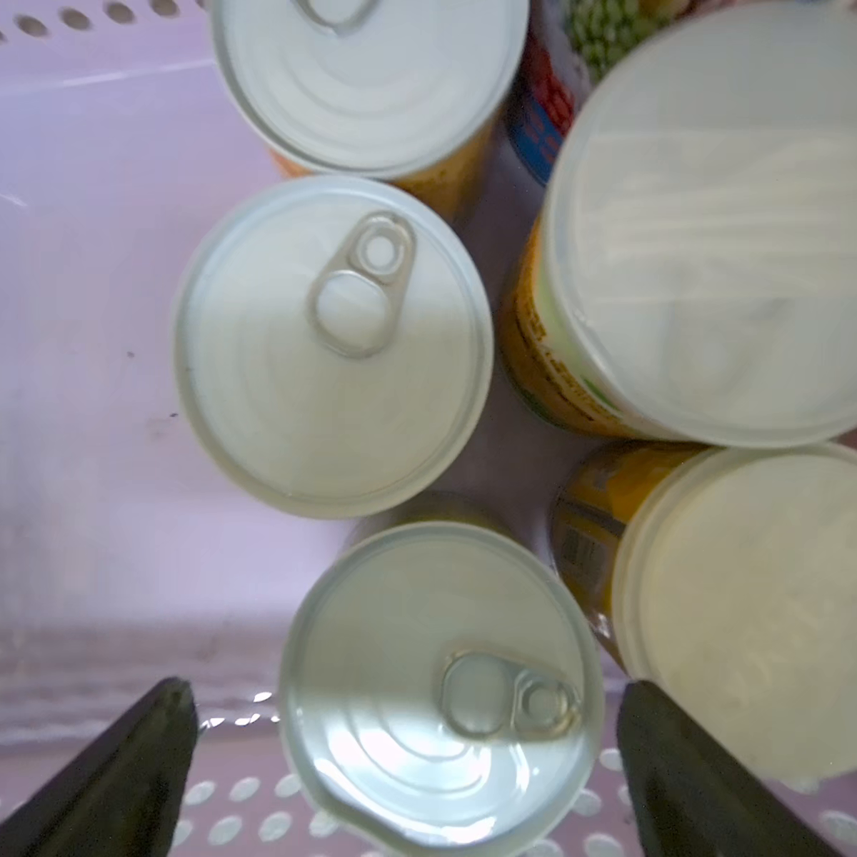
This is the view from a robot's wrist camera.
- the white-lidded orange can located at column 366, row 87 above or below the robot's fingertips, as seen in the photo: above
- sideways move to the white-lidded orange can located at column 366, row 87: 0.8 centimeters to the left
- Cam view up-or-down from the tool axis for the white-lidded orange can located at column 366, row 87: up
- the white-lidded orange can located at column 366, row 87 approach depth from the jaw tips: 7.2 centimeters
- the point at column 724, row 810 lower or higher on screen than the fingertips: lower
